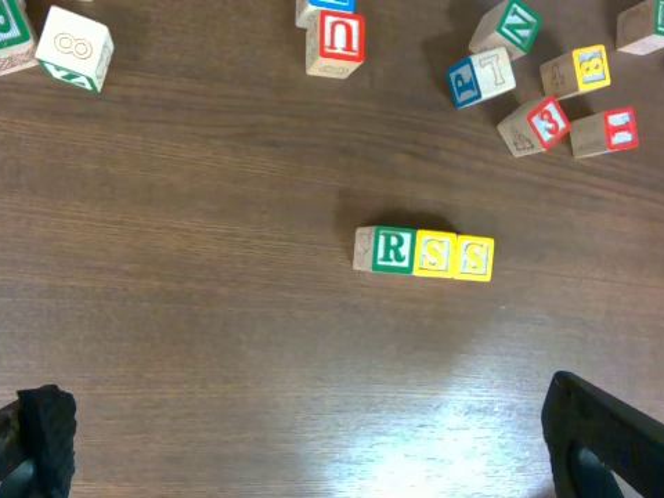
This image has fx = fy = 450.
**Question:** Report the distance the yellow-faced cube at (437, 242) lies ahead of the fingertips along the gripper's heading.
**Answer:** 0.200 m

**Question:** Am I to the right of the yellow-faced cube at (437, 242), meaning I should slide left?
**Answer:** no

